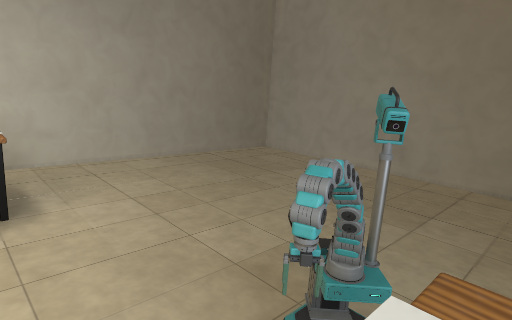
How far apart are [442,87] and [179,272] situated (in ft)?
15.917

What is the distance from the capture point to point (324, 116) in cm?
664.9

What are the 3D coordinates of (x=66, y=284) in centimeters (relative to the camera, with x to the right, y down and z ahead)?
(-117.8, 77.4, 201.2)

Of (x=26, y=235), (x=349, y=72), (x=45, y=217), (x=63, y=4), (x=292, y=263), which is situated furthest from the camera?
(x=349, y=72)

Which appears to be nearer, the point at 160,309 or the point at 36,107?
the point at 160,309

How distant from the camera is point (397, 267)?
249.5 cm

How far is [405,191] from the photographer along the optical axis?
4.687 meters

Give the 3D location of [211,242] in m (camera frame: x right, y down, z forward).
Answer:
(-0.371, 0.689, 2.701)

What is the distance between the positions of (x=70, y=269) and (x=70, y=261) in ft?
0.374

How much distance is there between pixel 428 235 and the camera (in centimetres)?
315.1

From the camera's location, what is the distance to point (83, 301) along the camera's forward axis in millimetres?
1866

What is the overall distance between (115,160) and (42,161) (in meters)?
1.032

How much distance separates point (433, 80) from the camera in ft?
16.872

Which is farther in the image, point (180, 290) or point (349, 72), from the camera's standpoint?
point (349, 72)

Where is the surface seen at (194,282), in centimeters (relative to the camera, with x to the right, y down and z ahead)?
(-40.4, 80.4, 212.3)

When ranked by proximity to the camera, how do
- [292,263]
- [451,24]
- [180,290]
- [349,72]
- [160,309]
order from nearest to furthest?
[160,309] < [180,290] < [292,263] < [451,24] < [349,72]

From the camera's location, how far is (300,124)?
23.321ft

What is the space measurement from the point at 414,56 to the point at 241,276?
4.802m

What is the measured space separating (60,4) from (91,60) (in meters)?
0.800

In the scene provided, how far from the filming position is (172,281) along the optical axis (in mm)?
2118

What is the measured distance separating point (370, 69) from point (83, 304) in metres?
5.619

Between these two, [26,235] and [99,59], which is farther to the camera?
[99,59]

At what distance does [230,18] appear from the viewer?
6.511 m
